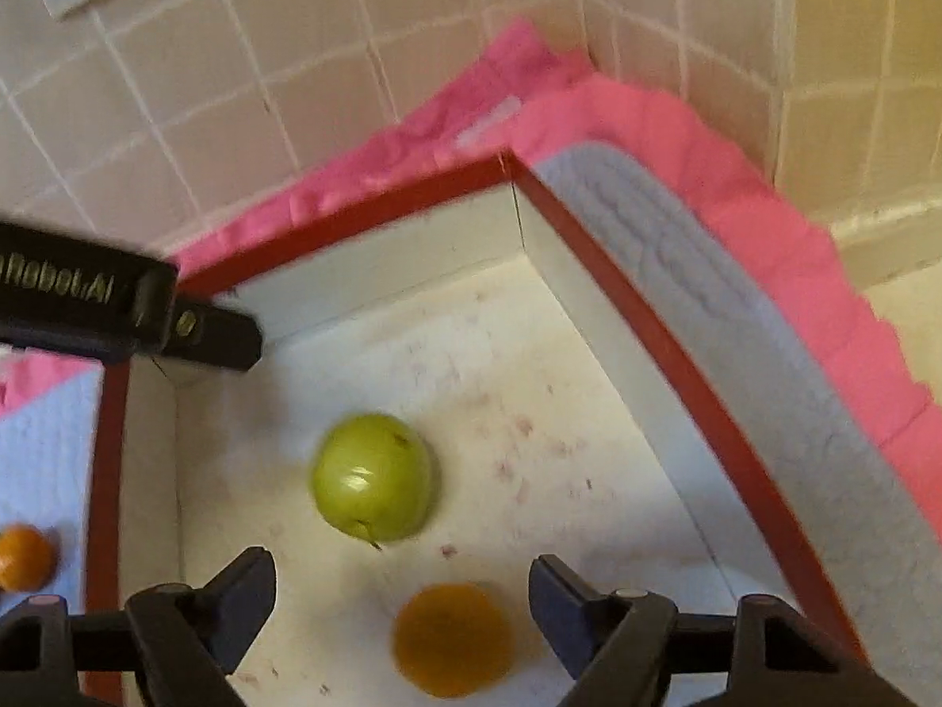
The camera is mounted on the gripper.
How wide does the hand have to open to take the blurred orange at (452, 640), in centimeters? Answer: 4.3 cm or so.
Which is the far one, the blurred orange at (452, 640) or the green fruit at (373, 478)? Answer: The more distant is the green fruit.
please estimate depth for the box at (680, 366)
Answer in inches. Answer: Roughly 8.2 in.
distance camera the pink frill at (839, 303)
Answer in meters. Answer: Around 0.235 m.
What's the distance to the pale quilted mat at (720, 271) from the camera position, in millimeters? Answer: It's about 267 mm away.
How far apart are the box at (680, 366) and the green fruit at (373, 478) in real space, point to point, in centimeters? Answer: Best guess: 12.6 cm.
